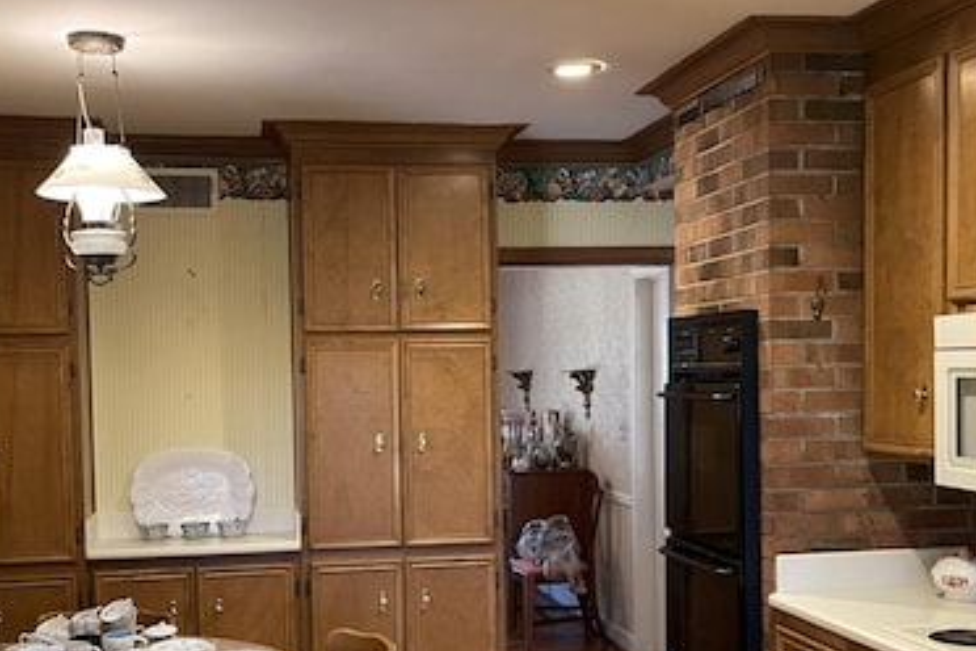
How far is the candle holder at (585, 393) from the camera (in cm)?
727.3
